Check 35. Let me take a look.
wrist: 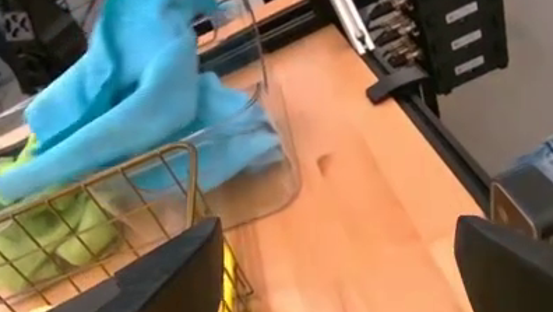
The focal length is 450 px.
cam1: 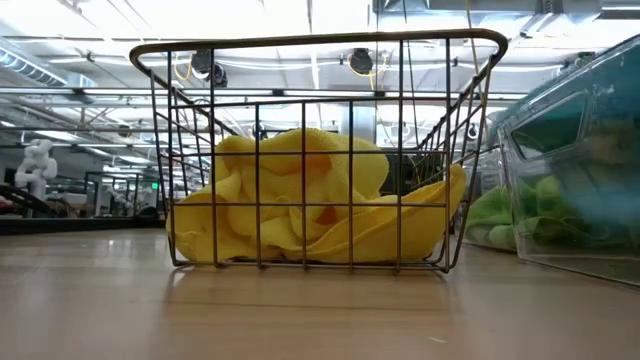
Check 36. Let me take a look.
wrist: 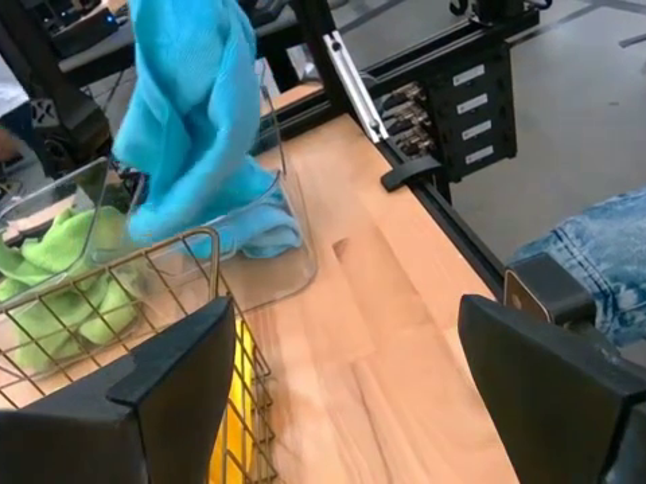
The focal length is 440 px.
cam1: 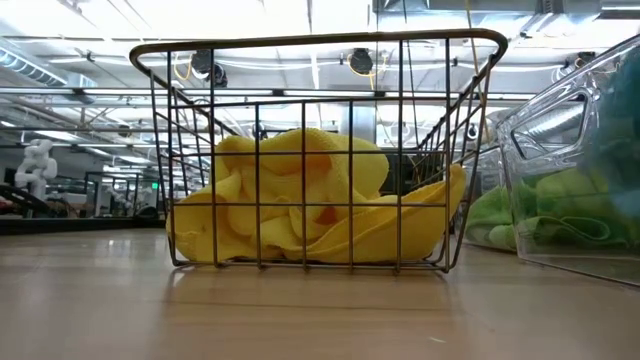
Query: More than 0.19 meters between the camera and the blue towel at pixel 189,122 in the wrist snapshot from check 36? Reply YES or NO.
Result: YES
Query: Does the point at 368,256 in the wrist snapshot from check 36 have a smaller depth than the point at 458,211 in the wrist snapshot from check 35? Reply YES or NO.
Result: NO
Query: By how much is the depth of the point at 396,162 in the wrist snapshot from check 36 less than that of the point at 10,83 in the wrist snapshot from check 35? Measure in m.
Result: 3.700
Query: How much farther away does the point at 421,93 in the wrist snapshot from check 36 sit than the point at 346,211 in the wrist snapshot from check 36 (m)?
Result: 0.174
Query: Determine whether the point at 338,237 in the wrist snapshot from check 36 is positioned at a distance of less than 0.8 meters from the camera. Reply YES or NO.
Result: YES
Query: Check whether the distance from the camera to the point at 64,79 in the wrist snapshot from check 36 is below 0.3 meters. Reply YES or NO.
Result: NO
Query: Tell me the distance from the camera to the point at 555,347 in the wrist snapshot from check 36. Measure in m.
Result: 0.076
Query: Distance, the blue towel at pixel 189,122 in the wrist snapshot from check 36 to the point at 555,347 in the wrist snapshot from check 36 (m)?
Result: 0.337
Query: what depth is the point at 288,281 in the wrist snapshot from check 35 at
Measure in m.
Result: 0.329
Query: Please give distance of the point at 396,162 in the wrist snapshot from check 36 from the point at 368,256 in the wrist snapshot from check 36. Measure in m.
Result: 0.141
